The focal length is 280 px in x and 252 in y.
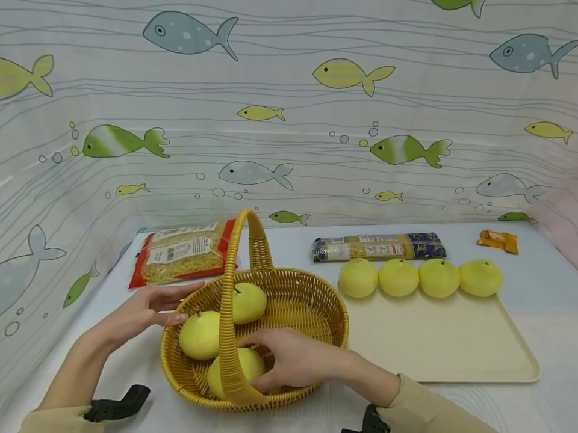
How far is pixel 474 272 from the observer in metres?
0.475

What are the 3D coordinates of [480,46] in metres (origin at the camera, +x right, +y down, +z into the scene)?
(0.343, -0.339, 0.476)

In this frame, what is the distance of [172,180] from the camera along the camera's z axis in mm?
661

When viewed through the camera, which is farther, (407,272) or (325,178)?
(325,178)

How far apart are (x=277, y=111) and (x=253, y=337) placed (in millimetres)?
447

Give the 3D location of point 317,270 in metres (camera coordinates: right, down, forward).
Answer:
(0.063, 0.131, 0.612)

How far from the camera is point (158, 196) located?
0.693 meters

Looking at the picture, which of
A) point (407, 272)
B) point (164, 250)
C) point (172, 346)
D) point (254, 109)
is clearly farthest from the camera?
point (164, 250)

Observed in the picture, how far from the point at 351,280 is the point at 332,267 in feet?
0.357

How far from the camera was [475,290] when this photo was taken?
48.9cm

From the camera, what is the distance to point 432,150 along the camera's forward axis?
1.909 feet

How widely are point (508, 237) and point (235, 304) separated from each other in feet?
2.051

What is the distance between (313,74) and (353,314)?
1.620ft

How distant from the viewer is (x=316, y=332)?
47.8 centimetres

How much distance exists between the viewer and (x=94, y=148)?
568 millimetres

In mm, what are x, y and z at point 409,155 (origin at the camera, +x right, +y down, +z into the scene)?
(262, -148, 591)

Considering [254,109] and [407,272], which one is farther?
[254,109]

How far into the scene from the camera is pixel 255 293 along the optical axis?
46.9 centimetres

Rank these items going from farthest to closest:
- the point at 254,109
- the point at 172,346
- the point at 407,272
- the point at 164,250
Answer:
1. the point at 164,250
2. the point at 254,109
3. the point at 407,272
4. the point at 172,346

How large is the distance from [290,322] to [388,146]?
1.430 feet

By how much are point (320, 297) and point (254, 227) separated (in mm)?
188

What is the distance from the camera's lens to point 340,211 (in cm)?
68.5

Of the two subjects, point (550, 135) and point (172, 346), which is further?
point (550, 135)
